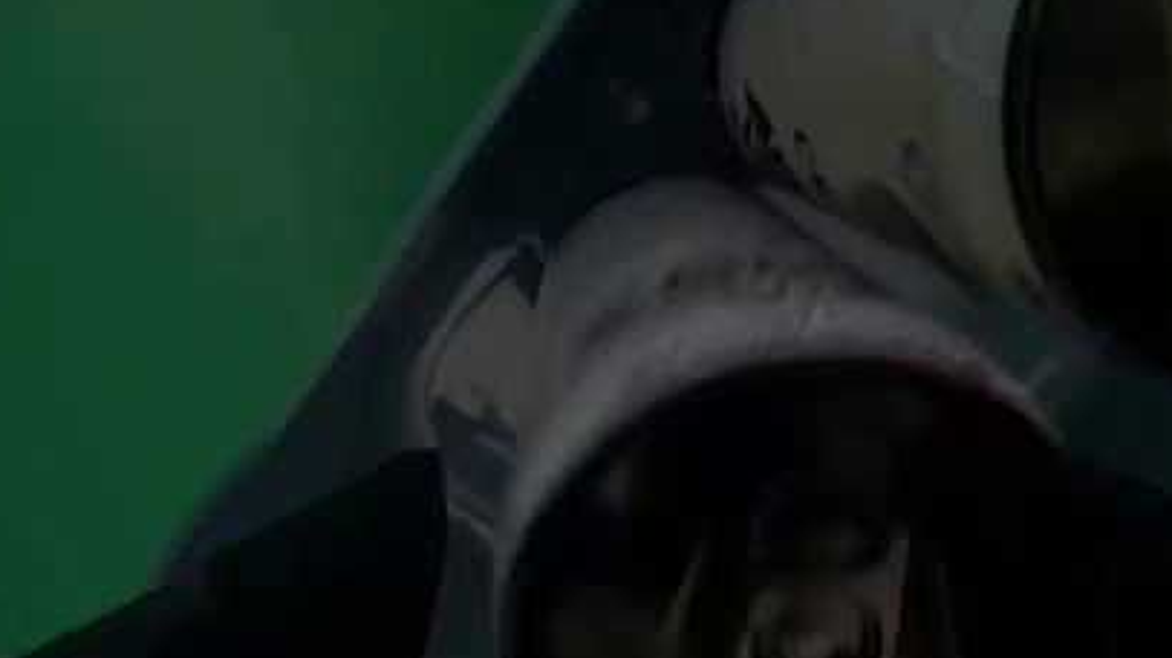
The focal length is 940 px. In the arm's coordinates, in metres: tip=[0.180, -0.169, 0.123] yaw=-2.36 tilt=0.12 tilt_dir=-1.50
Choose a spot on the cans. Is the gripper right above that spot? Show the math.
Cans: at (769, 494)
Where the gripper would land: (708, 482)
Offset right in the picture ~ -0.001 m
Offset up in the picture ~ 0.013 m
Picture right, in the arm's axes = (cos(yaw), sin(yaw)) = (cos(-2.36), sin(-2.36)) = (-0.710, -0.704)
Picture up, in the arm's axes = (-sin(yaw), cos(yaw)) = (0.704, -0.710)
Move = offset right * picture right + offset up * picture up = -0.001 * (-0.710, -0.704) + 0.013 * (0.704, -0.710) = (0.010, -0.009) m
Target = tip + move = (0.180, -0.169) + (0.010, -0.009) = (0.190, -0.178) m
Length of the move = sqrt(0.010**2 + (-0.009)**2) = 0.013 m
Lined up (within 0.02 m)? 0.013 < 0.02, so yes
